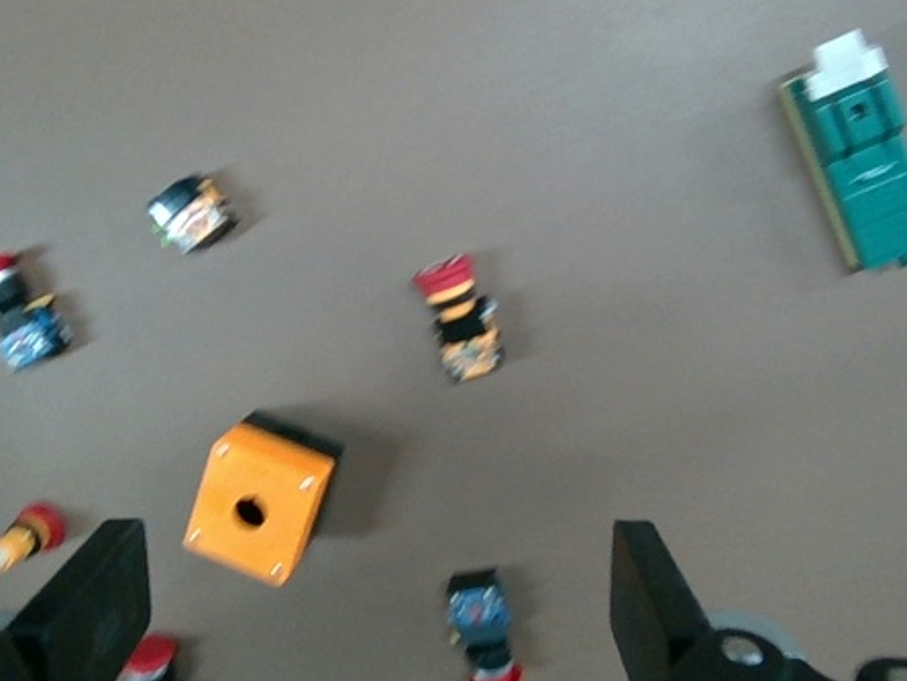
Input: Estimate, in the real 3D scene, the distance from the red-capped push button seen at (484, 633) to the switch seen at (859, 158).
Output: 380 mm
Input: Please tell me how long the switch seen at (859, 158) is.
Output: 134 mm
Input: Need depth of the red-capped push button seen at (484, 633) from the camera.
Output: 528 mm
